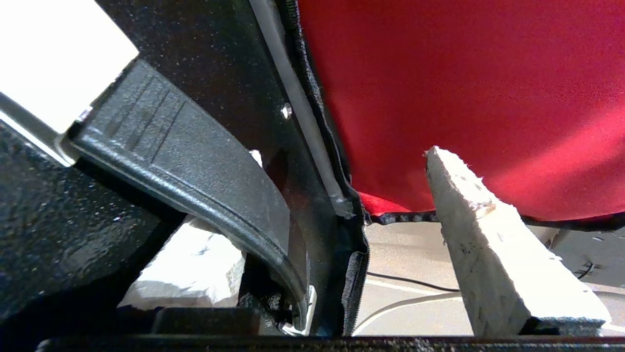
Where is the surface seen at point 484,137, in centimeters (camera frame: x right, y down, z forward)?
(11.2, -2.6, 20.6)

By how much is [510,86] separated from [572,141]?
0.055 meters

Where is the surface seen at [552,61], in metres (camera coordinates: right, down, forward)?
(0.121, -0.059, 0.158)

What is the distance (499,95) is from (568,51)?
0.119 feet

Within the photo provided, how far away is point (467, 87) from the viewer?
184mm

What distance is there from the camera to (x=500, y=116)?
19.1 cm

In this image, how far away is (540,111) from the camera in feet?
0.590

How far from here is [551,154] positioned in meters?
0.199

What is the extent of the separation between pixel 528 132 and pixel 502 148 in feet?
0.063

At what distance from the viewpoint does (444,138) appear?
21.6 cm

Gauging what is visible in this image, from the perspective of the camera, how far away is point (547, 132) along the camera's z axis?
18.8cm

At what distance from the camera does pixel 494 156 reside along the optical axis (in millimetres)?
214

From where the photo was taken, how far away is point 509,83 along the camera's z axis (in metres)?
0.174

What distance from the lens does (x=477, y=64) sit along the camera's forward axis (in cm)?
17.2

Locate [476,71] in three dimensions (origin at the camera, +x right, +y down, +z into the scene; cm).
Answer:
(9.1, -5.9, 17.5)
